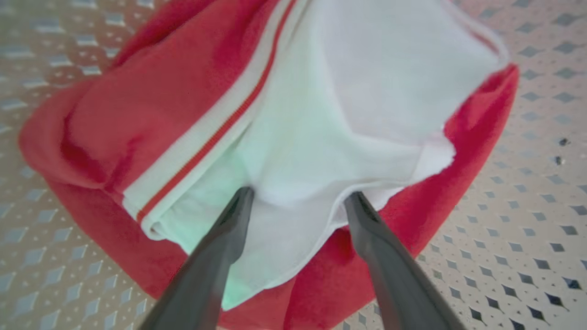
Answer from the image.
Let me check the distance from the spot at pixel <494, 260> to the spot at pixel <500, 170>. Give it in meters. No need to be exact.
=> 0.06 meters
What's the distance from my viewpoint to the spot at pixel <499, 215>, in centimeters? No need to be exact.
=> 14 centimeters
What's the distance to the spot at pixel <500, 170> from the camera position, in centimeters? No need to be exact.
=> 14 centimeters
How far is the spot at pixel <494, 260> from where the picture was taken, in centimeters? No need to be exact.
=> 13 centimeters
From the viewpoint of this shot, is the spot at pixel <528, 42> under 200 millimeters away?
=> Yes
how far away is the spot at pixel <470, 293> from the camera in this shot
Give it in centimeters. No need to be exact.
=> 13 centimeters
